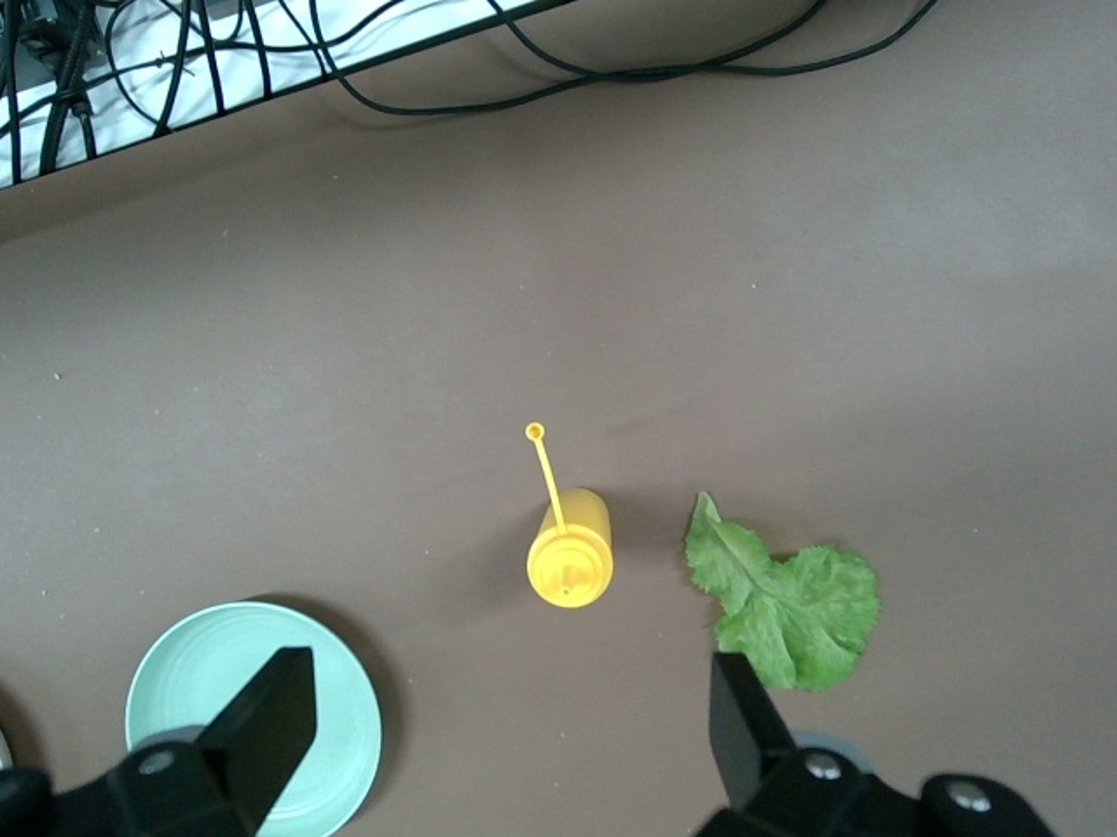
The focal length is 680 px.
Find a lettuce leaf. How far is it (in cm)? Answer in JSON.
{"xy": [786, 604], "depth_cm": 49.4}
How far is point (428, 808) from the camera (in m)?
0.529
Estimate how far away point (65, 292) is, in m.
0.527
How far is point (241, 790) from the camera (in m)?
0.115
